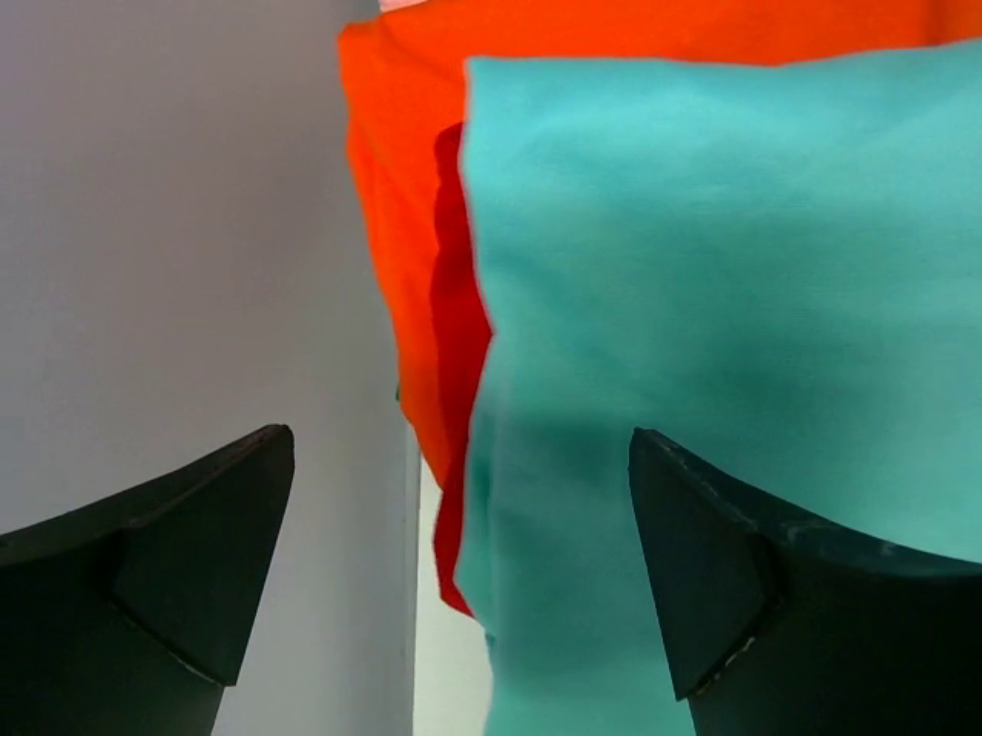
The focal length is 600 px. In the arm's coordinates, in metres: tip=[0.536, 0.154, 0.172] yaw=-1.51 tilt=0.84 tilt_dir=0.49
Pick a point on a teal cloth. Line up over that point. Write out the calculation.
Teal cloth: at (731, 253)
Going straight down, the gripper lands at: (486, 427)
Offset right in the picture ≈ 0.058 m
Offset up in the picture ≈ 0.047 m
Picture right, in the arm's axes = (cos(yaw), sin(yaw)) = (cos(-1.51), sin(-1.51)) = (0.061, -0.998)
Picture up, in the arm's axes = (-sin(yaw), cos(yaw)) = (0.998, 0.061)
Move = offset right × picture right + offset up × picture up = 0.058 × (0.061, -0.998) + 0.047 × (0.998, 0.061) = (0.050, -0.055) m
Target = tip + move = (0.536, 0.154) + (0.050, -0.055) = (0.586, 0.099) m
Distance to move = √(0.050² + (-0.055)²) = 0.074 m
Lined up already (within 0.02 m)? 0.074 ≥ 0.02, so no
